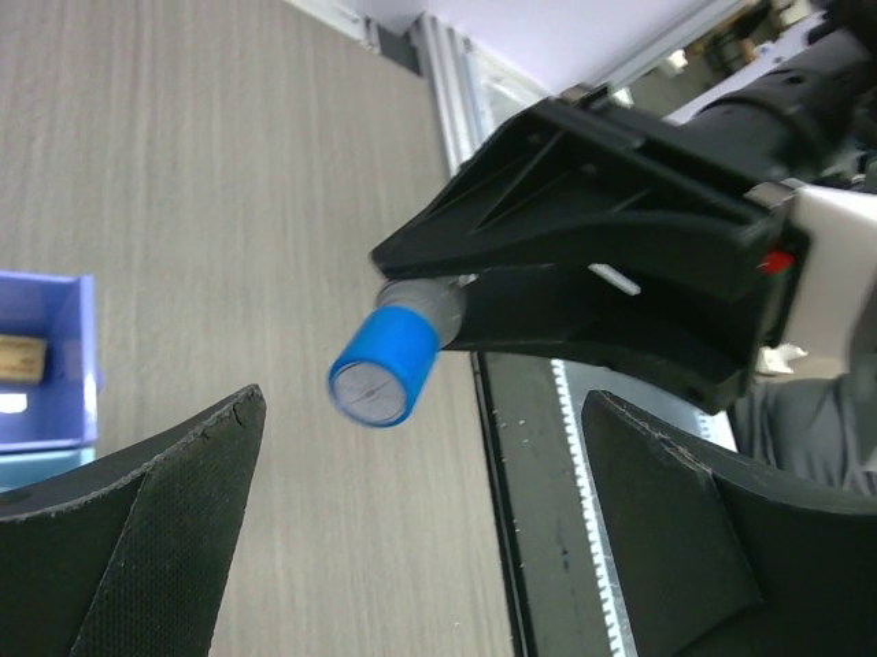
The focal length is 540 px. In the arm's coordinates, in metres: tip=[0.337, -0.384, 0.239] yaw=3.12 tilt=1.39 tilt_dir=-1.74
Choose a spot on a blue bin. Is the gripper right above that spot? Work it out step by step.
Blue bin: pixel (50, 416)
Spot straight below the gripper: (404, 406)
Offset right in the picture: about -0.072 m
Offset up in the picture: about 0.030 m
Picture right, in the arm's axes = (cos(yaw), sin(yaw)) = (cos(3.12), sin(3.12)) = (-1.000, 0.022)
Picture up, in the arm's axes = (-sin(yaw), cos(yaw)) = (-0.022, -1.000)
Move = offset right * picture right + offset up * picture up = -0.072 * (-1.000, 0.022) + 0.030 * (-0.022, -1.000) = (0.071, -0.032) m
Target = tip + move = (0.337, -0.384) + (0.071, -0.032) = (0.408, -0.416) m
Distance to move = sqrt(0.071^2 + (-0.032)^2) = 0.078 m
Lined up (within 0.02 m)? 0.078 >= 0.02, so no
